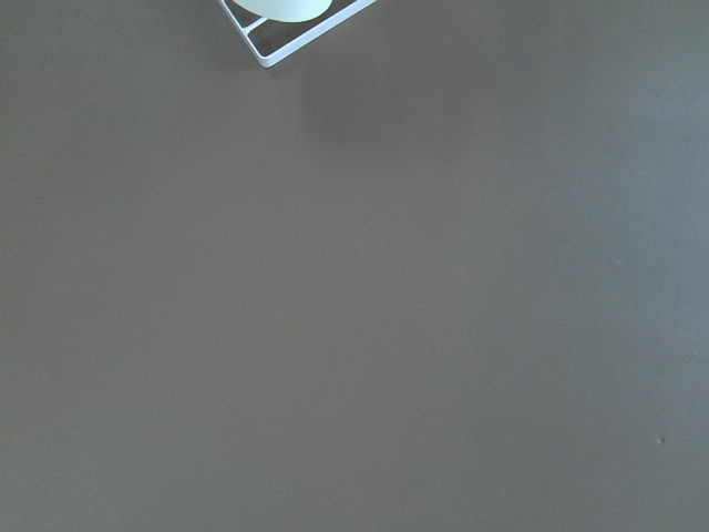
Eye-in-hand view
- What's the z-distance of pixel (593, 55) from the camera? (in millimetres) No need to be exact.
- 395 mm.
- Calculate the distance from pixel (177, 133) to pixel (439, 242). (in millimetres) No need to be exact.
- 206 mm.
- Let me know the depth of pixel (183, 182). (in millimetres) No need to be exact.
- 371 mm.
- How far is pixel (177, 133) from where the picture was taken? (in millimetres) No need to be exact.
- 373 mm.
- Pixel (312, 391) is how far from the camera? (in millimetres) No need to be exact.
- 369 mm.
- Give the 3D distance separating pixel (593, 55) and pixel (312, 391). (in millimetres) No need to be exact.
- 331 mm.
- How far does the camera sit from pixel (439, 242)? (in millimetres) No need to be exact.
- 380 mm.
- is the camera less than 190 mm away from pixel (411, 439)
- No.
